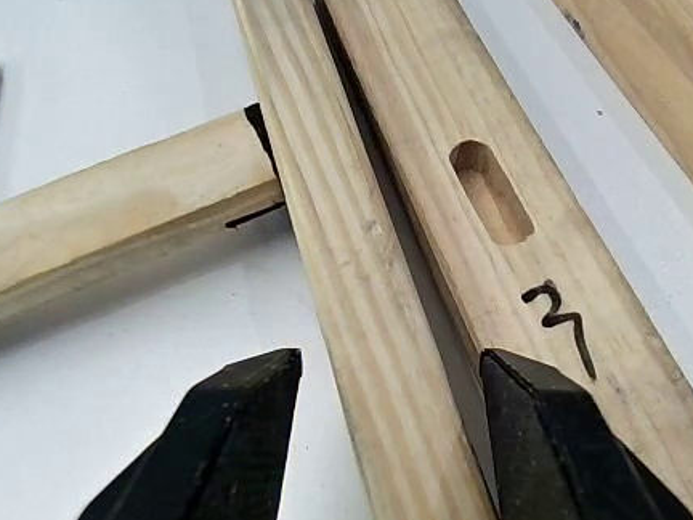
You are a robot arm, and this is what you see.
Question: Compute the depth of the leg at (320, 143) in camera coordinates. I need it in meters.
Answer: Roughly 0.127 meters from the viewpoint.

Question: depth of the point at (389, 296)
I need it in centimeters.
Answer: 10.5 centimeters or so.

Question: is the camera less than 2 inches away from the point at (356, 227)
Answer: No

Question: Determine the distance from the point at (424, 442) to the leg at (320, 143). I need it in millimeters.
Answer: My estimate is 77 millimeters.

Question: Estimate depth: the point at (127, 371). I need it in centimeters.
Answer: About 12.8 centimeters from the camera.

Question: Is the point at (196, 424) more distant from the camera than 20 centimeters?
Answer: No

